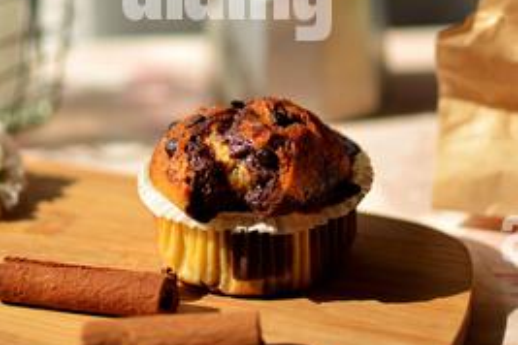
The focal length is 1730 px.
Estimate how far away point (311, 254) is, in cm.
58.4
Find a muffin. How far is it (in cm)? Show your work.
Pixel: (255, 196)
Endpoints: (142, 198), (367, 190)
Apparent size = √((367 - 142)² + (198 - 190)²) = 225 px
Physical size ≈ 7.6 cm
Distance from the camera = focal length · physical size / apparent size = 1730 · 7.6 / 225 = 58.4 cm
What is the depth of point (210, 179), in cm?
57.7
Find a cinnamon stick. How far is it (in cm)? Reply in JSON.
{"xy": [84, 287], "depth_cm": 57.1}
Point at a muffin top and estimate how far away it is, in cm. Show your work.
Pixel: (253, 161)
Endpoints: (150, 163), (357, 154)
Apparent size = √((357 - 150)² + (163 - 154)²) = 207 px
Physical size ≈ 7.0 cm
Distance from the camera = focal length · physical size / apparent size = 1730 · 7.0 / 207 = 58.5 cm
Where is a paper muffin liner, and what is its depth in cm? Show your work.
Pixel: (257, 243)
Endpoints: (160, 249), (354, 237)
Apparent size = √((354 - 160)² + (249 - 237)²) = 194 px
Physical size ≈ 6.5 cm
Distance from the camera = focal length · physical size / apparent size = 1730 · 6.5 / 194 = 58.0 cm
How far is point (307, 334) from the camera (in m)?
0.558
